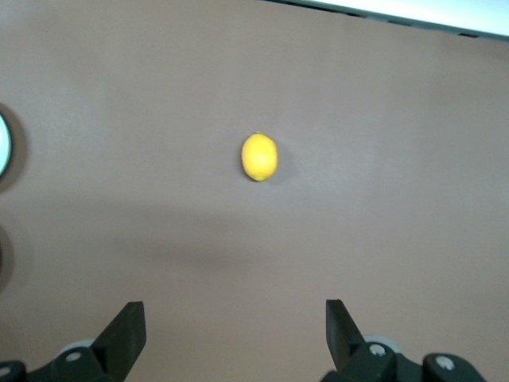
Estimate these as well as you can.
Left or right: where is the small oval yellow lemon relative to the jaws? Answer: right
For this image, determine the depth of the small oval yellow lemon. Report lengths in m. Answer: 0.535 metres
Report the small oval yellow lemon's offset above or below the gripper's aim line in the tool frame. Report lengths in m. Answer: up: 0.093 metres
